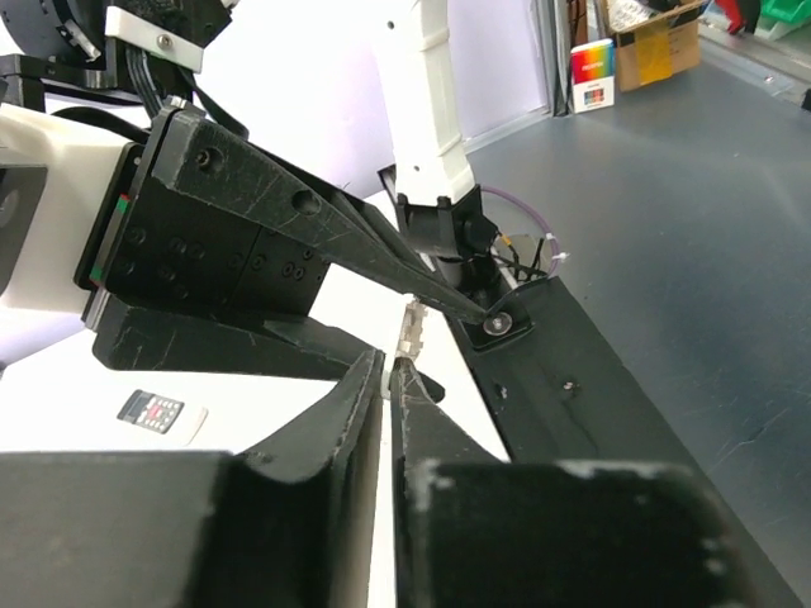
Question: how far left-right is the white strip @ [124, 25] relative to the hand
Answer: Around 0.107 meters left.

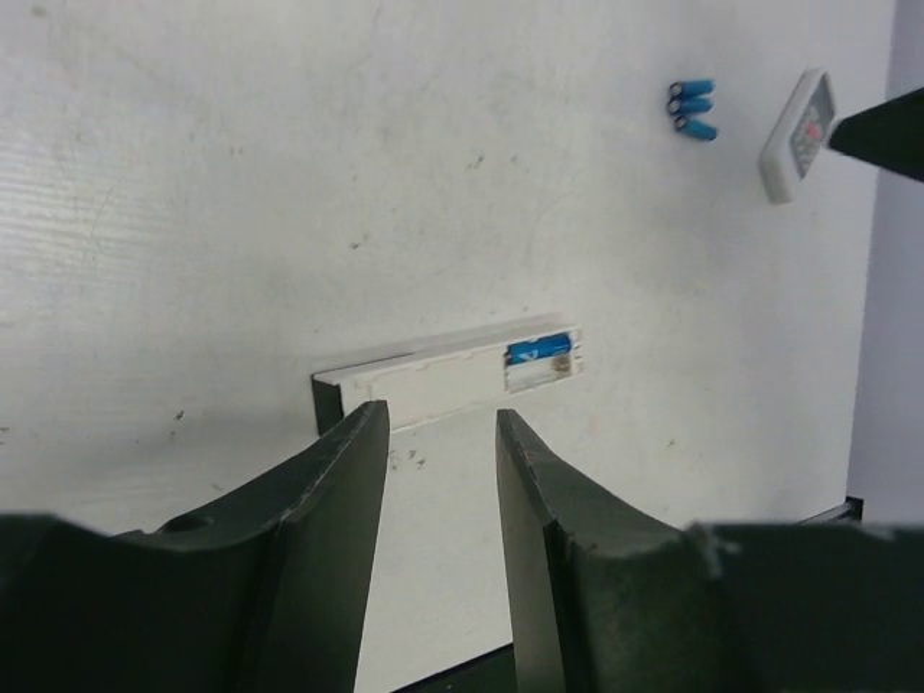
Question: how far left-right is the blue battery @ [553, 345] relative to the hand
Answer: Around 0.053 meters right.

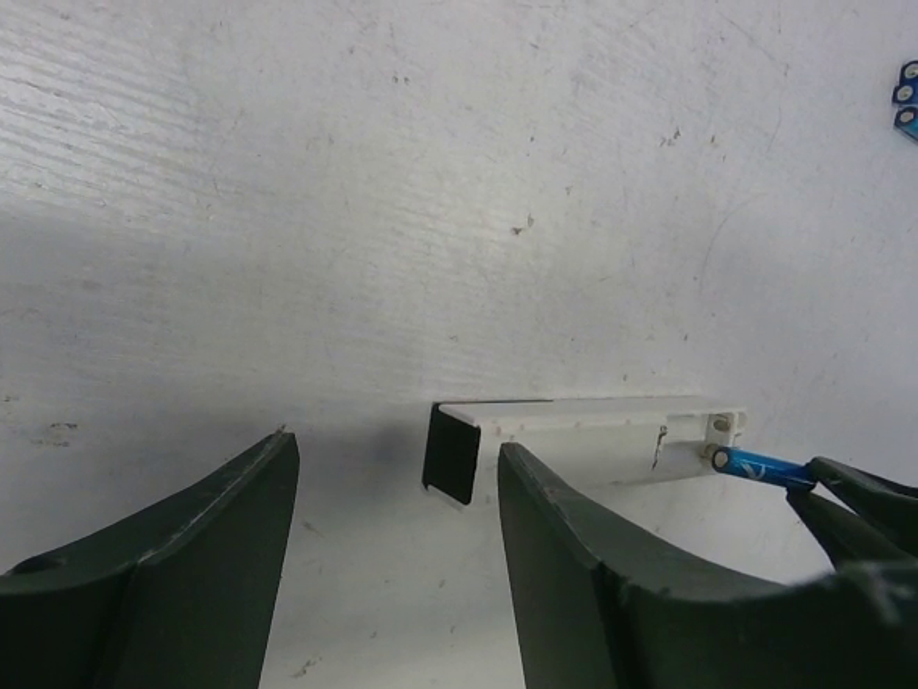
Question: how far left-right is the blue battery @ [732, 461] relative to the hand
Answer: Around 0.120 meters right.

